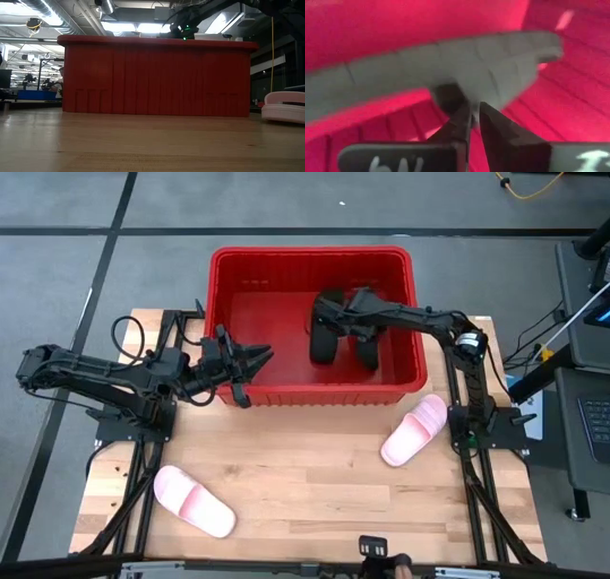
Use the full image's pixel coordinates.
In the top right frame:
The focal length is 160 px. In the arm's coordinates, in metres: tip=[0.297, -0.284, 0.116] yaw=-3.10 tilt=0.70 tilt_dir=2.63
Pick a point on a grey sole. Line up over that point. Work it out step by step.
Grey sole: pixel (447, 71)
Going straight down, the gripper lands at: (456, 96)
Error right in the picture ≈ 0.003 m
Error up in the picture ≈ 0.014 m
Picture right, in the arm's axes = (cos(yaw), sin(yaw)) = (cos(-3.10), sin(-3.10)) = (-0.999, -0.042)
Picture up, in the arm's axes = (-sin(yaw), cos(yaw)) = (0.042, -0.999)
Move = error right * picture right + error up * picture up = 0.003 * (-0.999, -0.042) + 0.014 * (0.042, -0.999) = (-0.002, -0.014) m
New position = tip + move = (0.297, -0.284) + (-0.002, -0.014) = (0.295, -0.298) m
Distance to move = sqrt((-0.002)^2 + (-0.014)^2) = 0.014 m
Lined up to begin with (within 0.02 m)? 0.014 < 0.02, so yes
